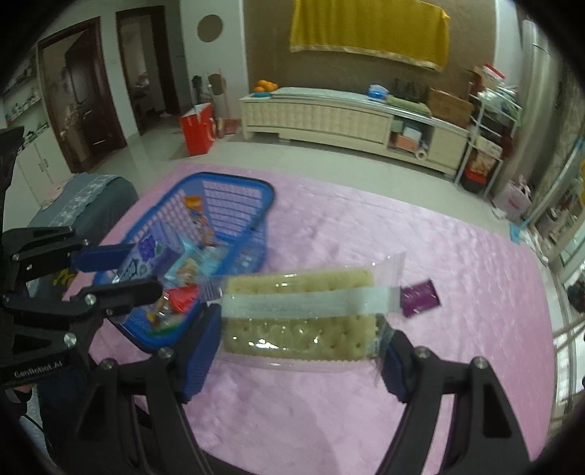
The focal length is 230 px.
Seen from the camera, of the pink tablecloth near [457, 263] and the cracker pack near [300, 314] the further one is the pink tablecloth.
Comparing the purple packet near [419, 297] with the surface at [148, 156], the object at greater depth is the surface at [148, 156].
The surface at [300, 424] has a depth from the camera of 21.4 centimetres.
From the lens, the surface at [259, 114] is about 149.0 centimetres away.
From the viewpoint of this photo, the surface at [332, 392] is 24.1 centimetres away.
The camera's distance to the surface at [430, 228] comes out to 42.2 centimetres.
